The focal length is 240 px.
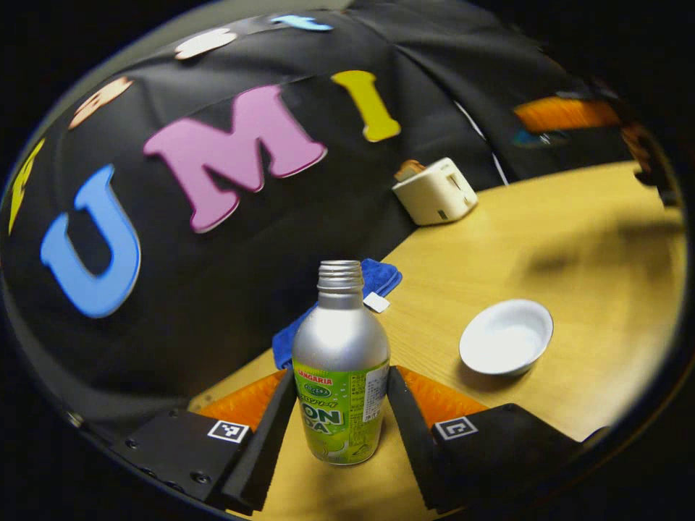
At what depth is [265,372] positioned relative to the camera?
412 mm

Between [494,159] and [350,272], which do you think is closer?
[350,272]

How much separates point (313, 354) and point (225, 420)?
6.0 cm

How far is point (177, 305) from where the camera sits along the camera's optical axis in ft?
1.347

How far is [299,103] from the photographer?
18.98 inches

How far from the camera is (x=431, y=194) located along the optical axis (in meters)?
0.555

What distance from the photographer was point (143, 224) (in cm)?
35.7

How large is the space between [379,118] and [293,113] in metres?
0.250

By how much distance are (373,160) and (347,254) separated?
11.91 inches

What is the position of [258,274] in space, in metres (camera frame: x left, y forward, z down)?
(0.195, 0.478, 0.035)

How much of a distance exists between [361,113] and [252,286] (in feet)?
1.984

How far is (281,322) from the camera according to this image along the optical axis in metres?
0.509

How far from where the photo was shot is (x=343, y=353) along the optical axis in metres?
0.104

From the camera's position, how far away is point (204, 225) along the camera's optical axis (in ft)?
1.368

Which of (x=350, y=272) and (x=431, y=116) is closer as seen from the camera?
(x=350, y=272)

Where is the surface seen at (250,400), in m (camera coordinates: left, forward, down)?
(0.048, 0.089, 0.080)

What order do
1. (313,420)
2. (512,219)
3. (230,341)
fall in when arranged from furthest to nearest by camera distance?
(230,341) → (512,219) → (313,420)

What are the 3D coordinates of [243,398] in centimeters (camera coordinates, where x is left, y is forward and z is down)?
(5.2, 9.0, 8.0)

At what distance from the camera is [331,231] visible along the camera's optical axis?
556mm

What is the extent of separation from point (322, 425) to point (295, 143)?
1.914ft

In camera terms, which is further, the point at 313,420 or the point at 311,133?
the point at 311,133

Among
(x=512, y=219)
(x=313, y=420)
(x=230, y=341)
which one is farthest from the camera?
(x=230, y=341)

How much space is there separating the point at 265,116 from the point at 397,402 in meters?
0.636
